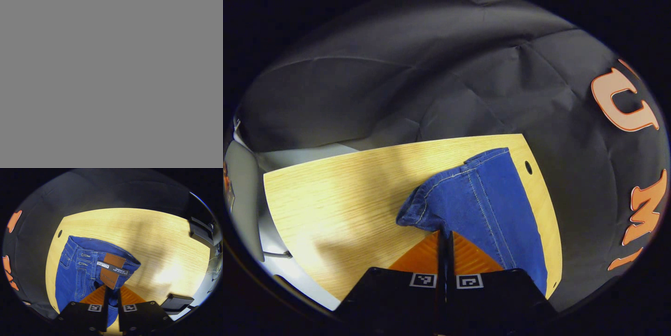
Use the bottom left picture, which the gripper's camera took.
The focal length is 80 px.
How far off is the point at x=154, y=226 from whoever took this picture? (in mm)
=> About 142 millimeters.
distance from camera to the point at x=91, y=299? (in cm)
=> I'd say 7.9 centimeters.
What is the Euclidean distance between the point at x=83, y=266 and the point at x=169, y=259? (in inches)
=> Best guess: 7.9 inches.
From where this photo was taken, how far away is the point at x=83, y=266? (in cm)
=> It's 18.2 centimeters away.
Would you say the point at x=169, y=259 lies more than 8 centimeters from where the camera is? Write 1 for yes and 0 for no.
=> 1
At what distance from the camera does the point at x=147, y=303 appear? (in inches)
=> I'd say 2.3 inches.
